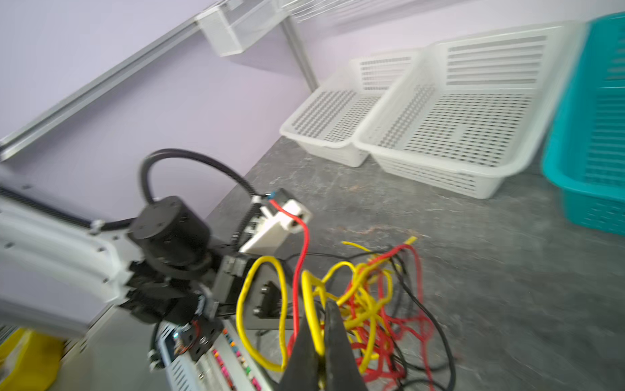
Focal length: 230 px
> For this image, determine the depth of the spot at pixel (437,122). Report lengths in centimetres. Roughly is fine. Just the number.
49
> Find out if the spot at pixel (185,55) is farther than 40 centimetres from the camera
Yes.
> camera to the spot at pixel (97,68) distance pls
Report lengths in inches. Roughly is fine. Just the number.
21
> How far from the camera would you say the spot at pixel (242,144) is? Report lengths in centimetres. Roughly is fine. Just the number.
80
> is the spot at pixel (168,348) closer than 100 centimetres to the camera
Yes.
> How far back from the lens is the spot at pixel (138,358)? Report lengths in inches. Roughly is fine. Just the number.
20
